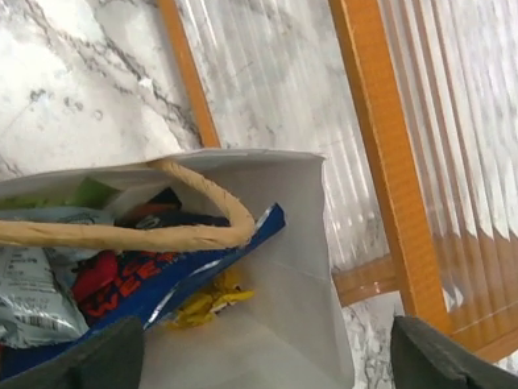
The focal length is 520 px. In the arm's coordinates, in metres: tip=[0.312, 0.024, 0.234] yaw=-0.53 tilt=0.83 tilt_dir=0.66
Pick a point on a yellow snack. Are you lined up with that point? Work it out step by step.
Yellow snack: at (223, 293)
Spot straight below the gripper: (153, 251)
Gap right in the picture ≈ 0.017 m
Gap up in the picture ≈ -0.011 m
Picture right, in the arm's axes = (cos(yaw), sin(yaw)) = (cos(-0.53), sin(-0.53)) = (0.863, -0.506)
Picture up, in the arm's axes = (-sin(yaw), cos(yaw)) = (0.506, 0.863)
Move = gap right · picture right + gap up · picture up = 0.017 · (0.863, -0.506) + (-0.011) · (0.506, 0.863) = (0.009, -0.018) m
Goal = tip + move = (0.312, 0.024) + (0.009, -0.018) = (0.321, 0.006) m
Length of the move = √(0.009² + (-0.018)²) = 0.02012 m
Lined up (within 0.02 m)? 0.02012 ≥ 0.02, so no
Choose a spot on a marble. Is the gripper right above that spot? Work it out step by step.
Marble: at (20, 56)
Spot straight below the gripper: (153, 251)
Gap right in the picture ≈ -0.074 m
Gap up in the picture ≈ 0.119 m
Picture right, in the arm's axes = (cos(yaw), sin(yaw)) = (cos(-0.53), sin(-0.53)) = (0.863, -0.506)
Picture up, in the arm's axes = (-sin(yaw), cos(yaw)) = (0.506, 0.863)
Move = gap right · picture right + gap up · picture up = -0.074 · (0.863, -0.506) + 0.119 · (0.506, 0.863) = (-0.004, 0.140) m
Goal = tip + move = (0.312, 0.024) + (-0.004, 0.140) = (0.308, 0.164) m
Length of the move = √((-0.004)² + 0.140²) = 0.140 m
Lined up (within 0.02 m)? 0.140 ≥ 0.02, so no
